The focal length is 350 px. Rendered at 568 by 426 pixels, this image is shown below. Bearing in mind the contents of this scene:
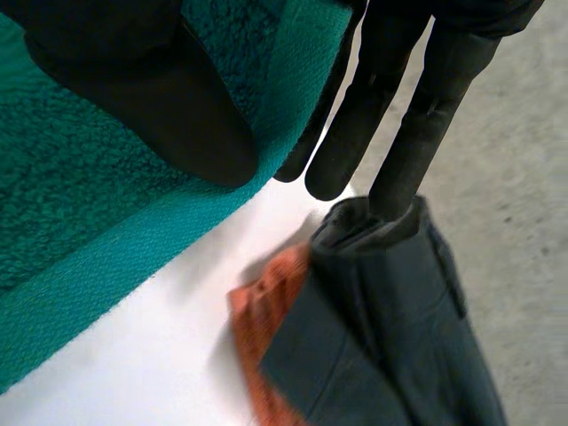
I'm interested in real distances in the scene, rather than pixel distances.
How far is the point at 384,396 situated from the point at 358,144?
12.3cm

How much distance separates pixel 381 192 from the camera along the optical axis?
13.5cm

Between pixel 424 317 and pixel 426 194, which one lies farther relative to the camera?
pixel 426 194

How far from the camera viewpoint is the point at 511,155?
0.507 meters

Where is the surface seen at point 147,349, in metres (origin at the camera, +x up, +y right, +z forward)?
(-0.070, -0.067, 0.174)

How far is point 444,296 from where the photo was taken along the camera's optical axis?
17.6 centimetres

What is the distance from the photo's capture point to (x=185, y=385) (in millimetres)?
186

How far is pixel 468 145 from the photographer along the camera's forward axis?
52.2 centimetres

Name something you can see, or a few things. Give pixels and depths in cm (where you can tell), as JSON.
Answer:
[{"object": "towel", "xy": [88, 203]}, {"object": "dark folded cloth", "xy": [382, 327], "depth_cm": 17.2}]

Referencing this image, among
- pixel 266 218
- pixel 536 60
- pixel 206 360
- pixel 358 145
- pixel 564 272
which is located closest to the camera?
pixel 358 145

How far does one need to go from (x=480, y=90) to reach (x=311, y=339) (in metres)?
0.476

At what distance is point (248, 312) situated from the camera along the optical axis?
0.739ft

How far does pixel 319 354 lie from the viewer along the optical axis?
0.562 feet

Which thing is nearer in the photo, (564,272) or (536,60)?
(536,60)

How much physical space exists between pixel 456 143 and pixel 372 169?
0.432 feet

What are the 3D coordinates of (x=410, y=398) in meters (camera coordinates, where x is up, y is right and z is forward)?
(-0.094, 0.065, 0.174)

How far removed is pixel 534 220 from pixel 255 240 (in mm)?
476

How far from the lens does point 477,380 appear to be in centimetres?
17.6
